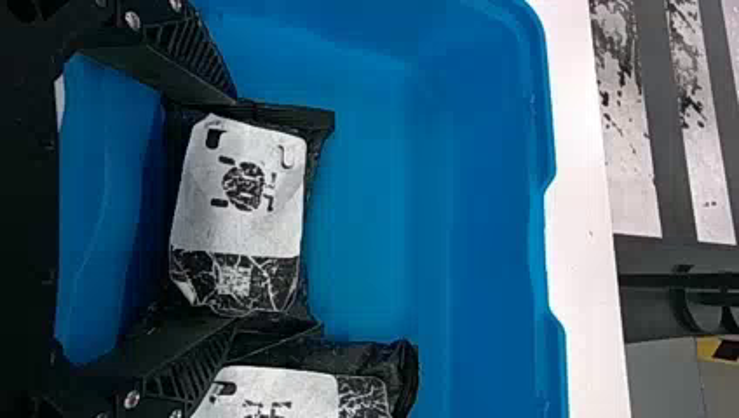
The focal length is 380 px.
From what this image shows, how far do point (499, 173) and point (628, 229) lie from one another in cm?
175.3

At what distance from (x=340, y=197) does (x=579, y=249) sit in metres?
0.235

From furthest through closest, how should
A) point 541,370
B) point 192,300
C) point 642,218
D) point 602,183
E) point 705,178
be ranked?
point 705,178
point 642,218
point 602,183
point 541,370
point 192,300

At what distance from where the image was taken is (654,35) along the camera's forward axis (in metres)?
2.063

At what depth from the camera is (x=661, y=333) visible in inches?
65.19

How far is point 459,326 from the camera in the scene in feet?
0.824

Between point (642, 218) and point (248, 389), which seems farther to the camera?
point (642, 218)

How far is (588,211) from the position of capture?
0.358 m

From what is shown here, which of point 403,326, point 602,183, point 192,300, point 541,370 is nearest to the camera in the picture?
point 192,300

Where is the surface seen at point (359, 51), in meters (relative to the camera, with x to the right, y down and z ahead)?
(-0.010, -0.110, 0.266)

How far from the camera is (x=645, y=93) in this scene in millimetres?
1917

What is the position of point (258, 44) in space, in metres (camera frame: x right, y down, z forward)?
(-0.072, -0.102, 0.235)

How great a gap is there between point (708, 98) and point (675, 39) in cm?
41.2

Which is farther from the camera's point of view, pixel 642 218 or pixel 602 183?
pixel 642 218

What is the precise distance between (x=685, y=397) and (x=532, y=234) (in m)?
2.061

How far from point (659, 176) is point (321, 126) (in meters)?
2.178

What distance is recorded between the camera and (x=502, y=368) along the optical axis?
224mm

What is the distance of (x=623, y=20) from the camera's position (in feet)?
6.361

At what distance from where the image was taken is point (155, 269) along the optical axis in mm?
189

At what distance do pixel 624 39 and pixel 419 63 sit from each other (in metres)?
2.195

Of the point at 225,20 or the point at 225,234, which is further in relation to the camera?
the point at 225,20

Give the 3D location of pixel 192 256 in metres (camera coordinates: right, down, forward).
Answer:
(-0.080, 0.022, 0.166)

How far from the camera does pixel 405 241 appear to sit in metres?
0.259
